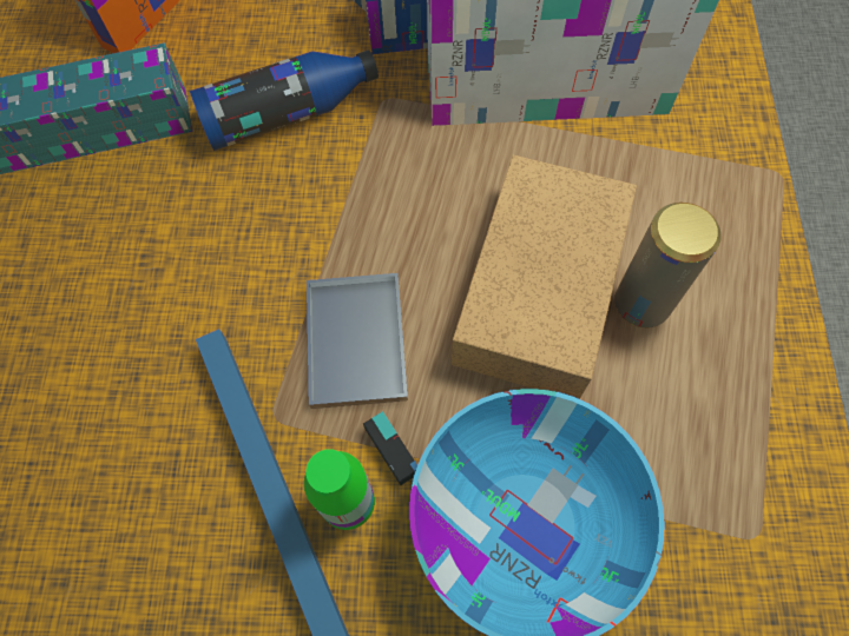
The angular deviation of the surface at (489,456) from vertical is 47 deg.
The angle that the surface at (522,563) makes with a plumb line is 90 deg.
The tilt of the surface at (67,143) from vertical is 0 deg.
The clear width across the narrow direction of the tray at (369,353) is 8.0 cm.
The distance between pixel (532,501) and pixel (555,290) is 17.7 cm.
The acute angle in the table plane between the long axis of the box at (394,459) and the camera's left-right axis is 57 deg.
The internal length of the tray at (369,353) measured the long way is 11.5 cm.
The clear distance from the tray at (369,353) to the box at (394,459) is 1.3 cm.
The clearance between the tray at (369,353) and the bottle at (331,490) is 6.1 cm.
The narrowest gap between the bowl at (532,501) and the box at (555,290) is 2.8 cm.
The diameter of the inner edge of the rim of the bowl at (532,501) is 17.5 cm.
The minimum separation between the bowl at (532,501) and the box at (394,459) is 2.6 cm.
